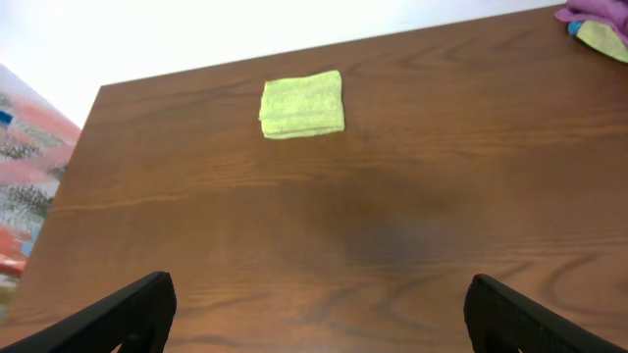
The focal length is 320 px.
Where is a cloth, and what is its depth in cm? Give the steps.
Pixel: (301, 104)
Edge pixels: (259, 113), (341, 100)
Size in the image = √((341 − 259)² + (113 − 100)²) = 83 px
Real size ≈ 15.8 cm
Depth = focal length × real size ÷ size in the image = 320 × 15.8 ÷ 83 = 60.9 cm
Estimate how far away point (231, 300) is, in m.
0.462
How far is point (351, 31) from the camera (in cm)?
73.9
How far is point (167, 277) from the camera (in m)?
0.092
